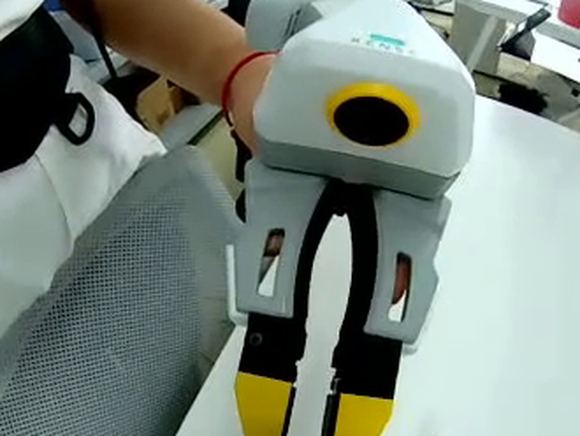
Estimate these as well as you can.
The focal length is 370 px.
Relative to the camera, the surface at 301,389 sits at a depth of 29.5 cm.
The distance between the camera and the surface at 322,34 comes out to 9.6 cm.
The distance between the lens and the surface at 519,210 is 42.8 cm.
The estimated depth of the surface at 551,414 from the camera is 24.9 cm.
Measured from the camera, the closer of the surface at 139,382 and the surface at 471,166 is the surface at 139,382.
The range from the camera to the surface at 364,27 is 9.9 cm.
